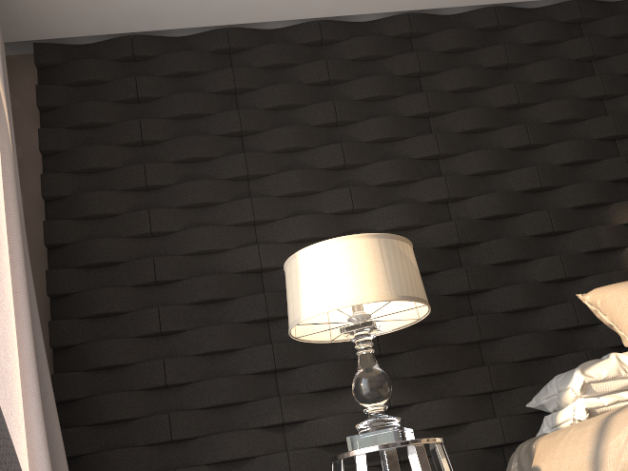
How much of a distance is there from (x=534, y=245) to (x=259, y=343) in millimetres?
1178

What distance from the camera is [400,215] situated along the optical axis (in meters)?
3.35

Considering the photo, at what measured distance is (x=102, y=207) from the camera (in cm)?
327

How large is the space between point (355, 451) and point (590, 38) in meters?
2.29

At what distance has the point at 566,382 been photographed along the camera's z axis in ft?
9.23

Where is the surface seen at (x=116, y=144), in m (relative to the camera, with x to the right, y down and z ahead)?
(-0.79, -0.37, 3.40)

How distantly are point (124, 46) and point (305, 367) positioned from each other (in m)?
1.55

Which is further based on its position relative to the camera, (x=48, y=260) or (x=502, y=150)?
(x=502, y=150)

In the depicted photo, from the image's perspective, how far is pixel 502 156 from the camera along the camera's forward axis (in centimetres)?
349

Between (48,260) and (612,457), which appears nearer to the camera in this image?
(612,457)

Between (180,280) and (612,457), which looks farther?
(180,280)

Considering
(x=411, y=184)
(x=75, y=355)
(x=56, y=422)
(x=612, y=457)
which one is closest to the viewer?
(x=612, y=457)

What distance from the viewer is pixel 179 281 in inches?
127

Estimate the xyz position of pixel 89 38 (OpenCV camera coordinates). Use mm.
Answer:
(-957, -843, 3642)

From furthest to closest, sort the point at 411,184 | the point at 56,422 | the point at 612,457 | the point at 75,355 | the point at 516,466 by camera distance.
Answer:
the point at 411,184, the point at 75,355, the point at 516,466, the point at 56,422, the point at 612,457

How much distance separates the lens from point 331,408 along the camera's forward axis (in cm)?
309

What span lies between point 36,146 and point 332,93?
1234 mm

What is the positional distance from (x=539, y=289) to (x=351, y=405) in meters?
0.88

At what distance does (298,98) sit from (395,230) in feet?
2.28

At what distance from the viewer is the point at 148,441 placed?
9.79ft

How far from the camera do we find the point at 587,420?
2.50m

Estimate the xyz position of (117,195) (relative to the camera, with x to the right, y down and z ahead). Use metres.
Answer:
(-0.77, -0.16, 3.31)

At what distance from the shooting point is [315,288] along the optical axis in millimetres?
2546
